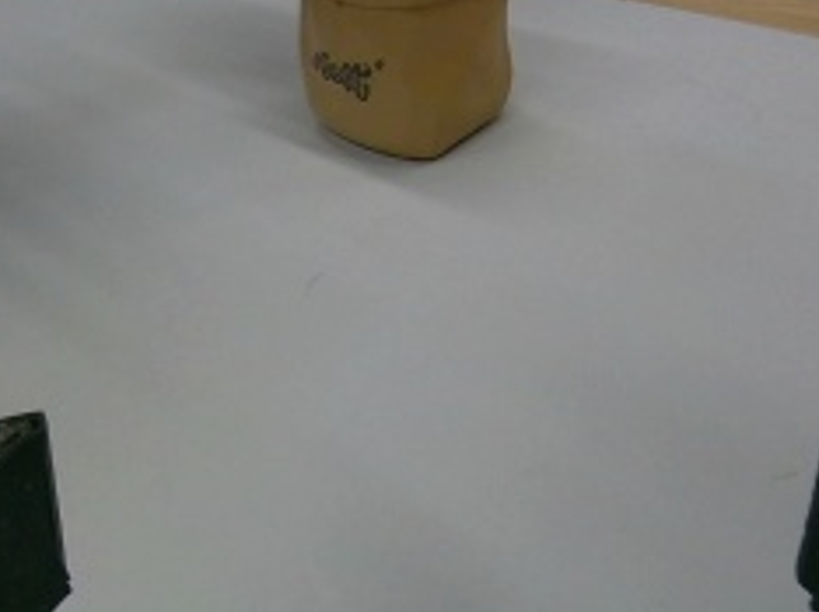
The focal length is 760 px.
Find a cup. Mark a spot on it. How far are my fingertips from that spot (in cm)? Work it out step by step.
Where the fingertips would meet: pixel (419, 431), depth: about 11.2 cm
Cup: pixel (407, 57), depth: about 26.6 cm
Ahead = object depth - fingertip depth = 26.6 - 11.2 = 15.4 cm
Right of the fingertips: about 0.8 cm
Down from the fingertips: about -12.2 cm
Distance = sqrt(ahead^2 + right^2 + down^2) = sqrt(15.4^2 + 0.8^2 + (-12.2)^2) = 19.7 cm
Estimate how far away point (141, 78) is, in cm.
38.8
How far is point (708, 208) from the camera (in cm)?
25.1
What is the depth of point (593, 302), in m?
0.226
